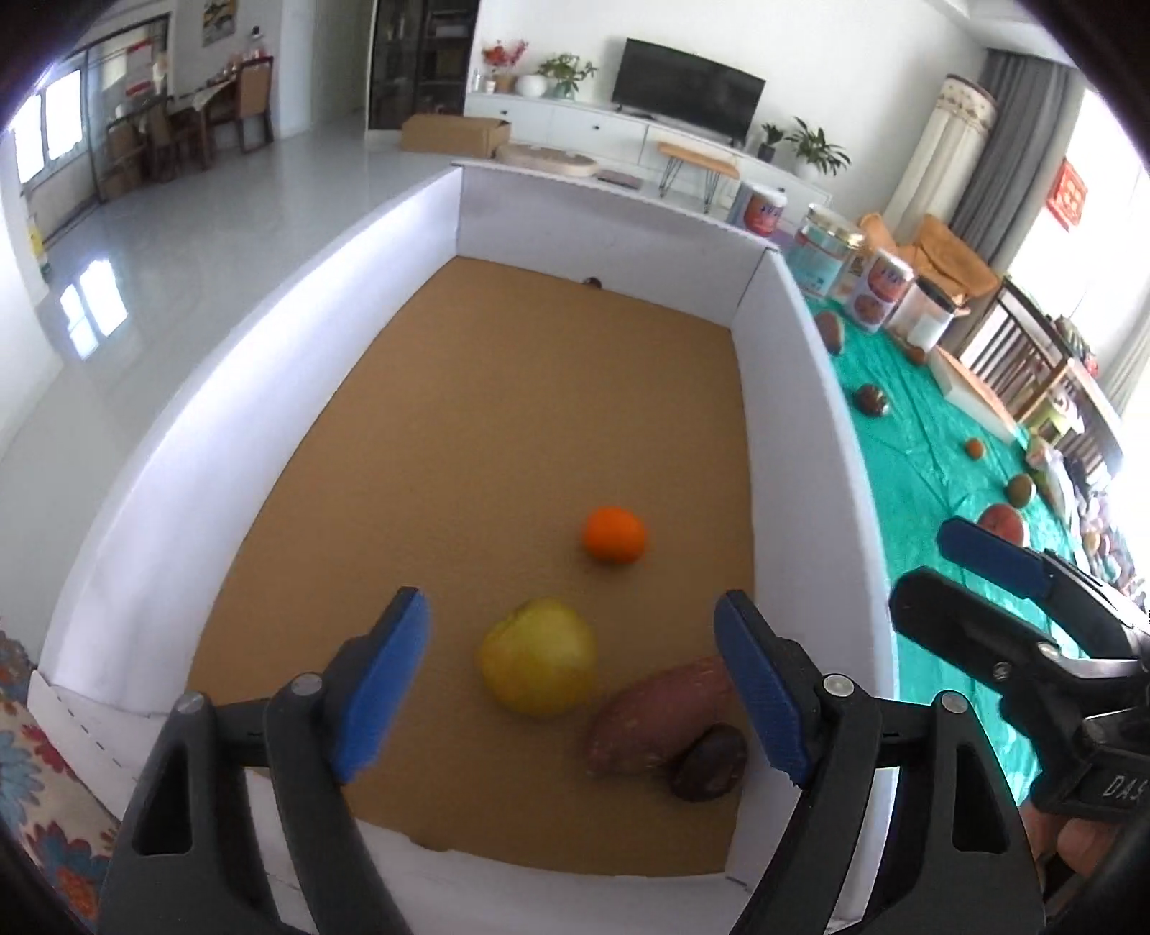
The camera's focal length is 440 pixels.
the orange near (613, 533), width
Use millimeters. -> 35 millimeters
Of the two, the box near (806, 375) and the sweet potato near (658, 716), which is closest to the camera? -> the sweet potato
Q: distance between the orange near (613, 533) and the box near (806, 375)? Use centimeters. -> 15.0 centimeters
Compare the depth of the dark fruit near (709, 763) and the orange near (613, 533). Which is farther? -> the orange
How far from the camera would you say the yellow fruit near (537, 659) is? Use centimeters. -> 16.2 centimeters
